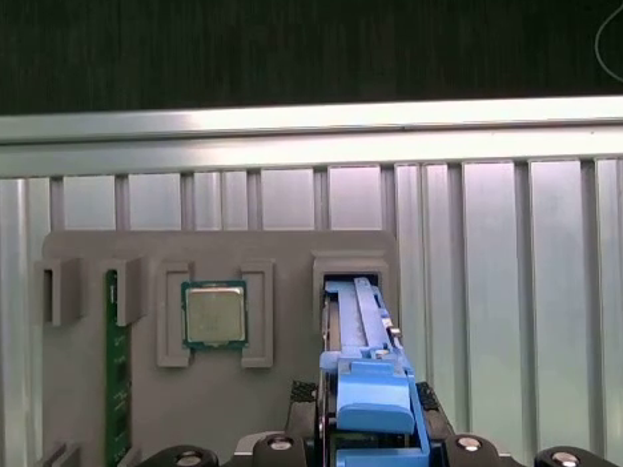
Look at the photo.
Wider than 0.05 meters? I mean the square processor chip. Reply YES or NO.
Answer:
NO.
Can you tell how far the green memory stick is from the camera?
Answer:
The range from the camera to the green memory stick is 0.284 meters.
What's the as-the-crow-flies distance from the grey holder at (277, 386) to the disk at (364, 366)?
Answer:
The Euclidean distance from the grey holder to the disk measures 0.179 meters.
